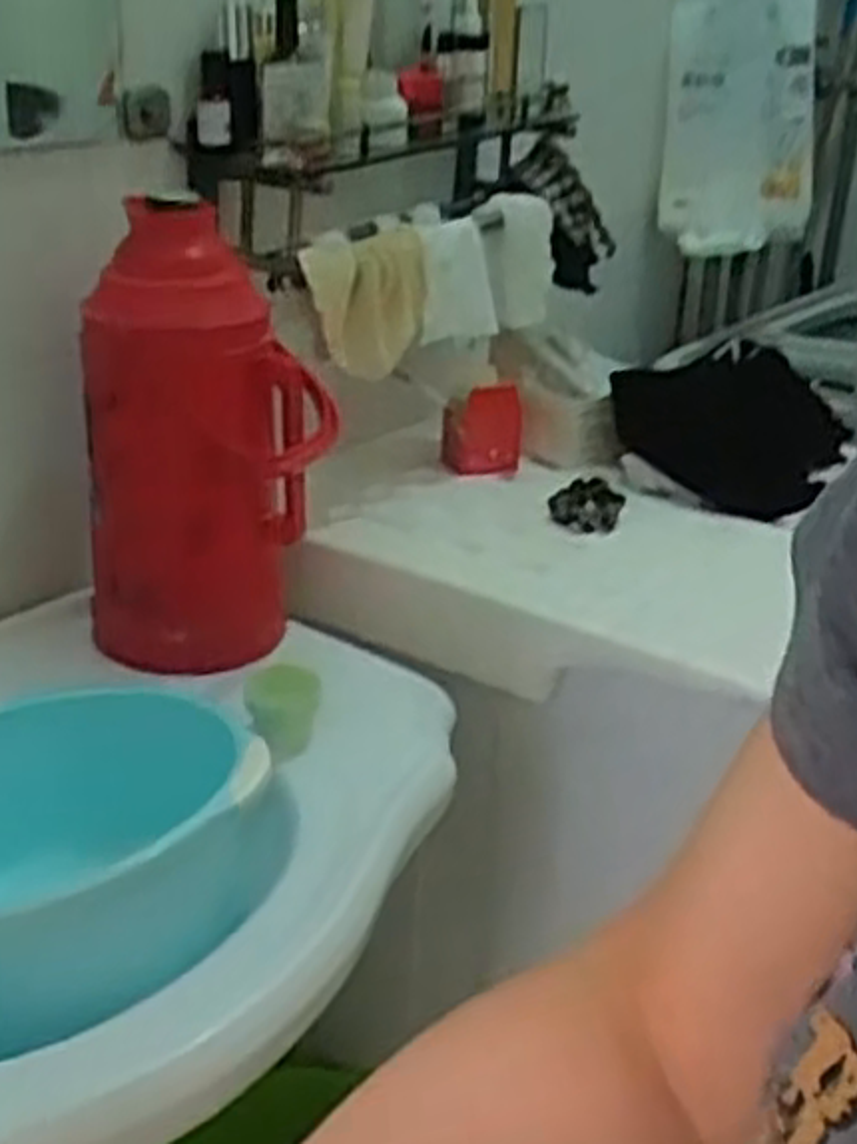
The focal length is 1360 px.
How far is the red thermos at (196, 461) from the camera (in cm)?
115.5
